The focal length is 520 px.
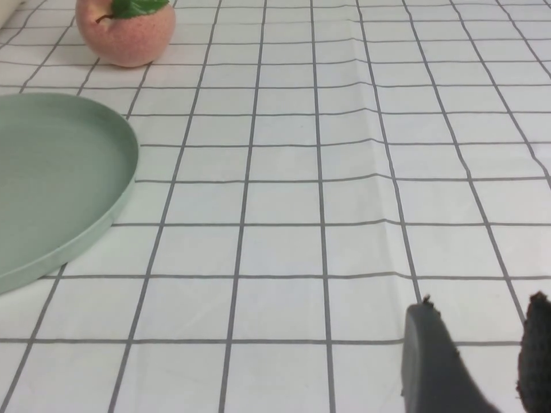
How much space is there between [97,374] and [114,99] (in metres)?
0.254

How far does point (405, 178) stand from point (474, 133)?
7.4cm

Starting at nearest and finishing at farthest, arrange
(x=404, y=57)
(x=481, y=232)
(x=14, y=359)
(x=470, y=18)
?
(x=14, y=359)
(x=481, y=232)
(x=404, y=57)
(x=470, y=18)

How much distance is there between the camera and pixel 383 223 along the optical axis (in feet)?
1.002

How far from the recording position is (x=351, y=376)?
23.4cm

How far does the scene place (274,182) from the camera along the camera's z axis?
13.32 inches

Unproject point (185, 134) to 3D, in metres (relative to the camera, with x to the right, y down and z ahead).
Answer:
(-0.066, -0.053, 0.384)

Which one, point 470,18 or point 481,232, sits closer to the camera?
point 481,232

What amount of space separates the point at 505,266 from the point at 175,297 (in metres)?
0.176

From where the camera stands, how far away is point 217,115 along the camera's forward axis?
1.321 feet

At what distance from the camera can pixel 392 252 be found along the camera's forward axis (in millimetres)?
289

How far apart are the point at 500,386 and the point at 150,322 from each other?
0.166 meters

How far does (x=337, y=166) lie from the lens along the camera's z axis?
35.0cm

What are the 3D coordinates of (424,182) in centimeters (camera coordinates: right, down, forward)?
(9.6, -1.6, 33.4)

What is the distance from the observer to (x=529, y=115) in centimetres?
38.6

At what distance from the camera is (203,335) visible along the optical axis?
0.253 m

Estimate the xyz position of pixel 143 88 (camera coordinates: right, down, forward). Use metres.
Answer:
(-0.111, -0.099, 0.439)

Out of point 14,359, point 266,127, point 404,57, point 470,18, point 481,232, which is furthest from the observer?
point 470,18

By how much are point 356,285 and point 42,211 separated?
19.5 centimetres

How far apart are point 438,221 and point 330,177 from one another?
7.4cm

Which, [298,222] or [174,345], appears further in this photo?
[298,222]

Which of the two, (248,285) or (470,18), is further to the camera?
(470,18)

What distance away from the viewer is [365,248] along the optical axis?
11.48 inches
